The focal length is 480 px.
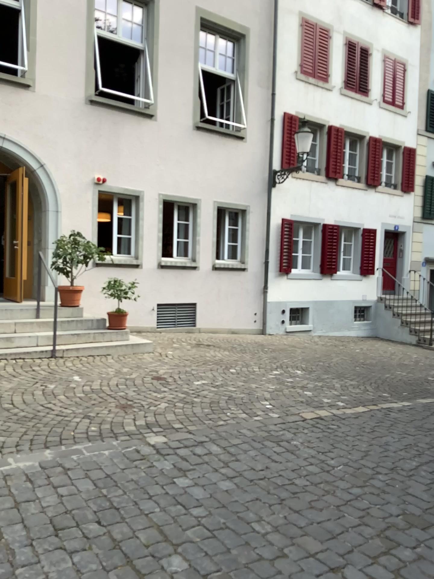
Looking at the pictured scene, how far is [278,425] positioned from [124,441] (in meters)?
1.55

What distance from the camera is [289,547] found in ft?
8.24

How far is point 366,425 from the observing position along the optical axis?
4828 mm

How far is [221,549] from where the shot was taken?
8.00 ft

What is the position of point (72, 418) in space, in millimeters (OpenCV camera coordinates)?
(-1328, 1191, 4352)

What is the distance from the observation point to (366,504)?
306 cm

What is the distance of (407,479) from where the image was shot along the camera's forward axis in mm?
3488

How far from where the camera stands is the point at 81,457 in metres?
3.53

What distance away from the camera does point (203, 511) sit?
283cm

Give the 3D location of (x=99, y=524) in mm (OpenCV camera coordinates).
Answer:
(-642, 1284, 2586)

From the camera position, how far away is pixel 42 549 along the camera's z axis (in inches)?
91.9

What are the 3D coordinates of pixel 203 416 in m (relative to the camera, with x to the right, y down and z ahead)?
(-0.14, 1.28, 4.77)

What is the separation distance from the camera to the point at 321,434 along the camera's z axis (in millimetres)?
4461

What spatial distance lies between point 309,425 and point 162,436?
60.0 inches
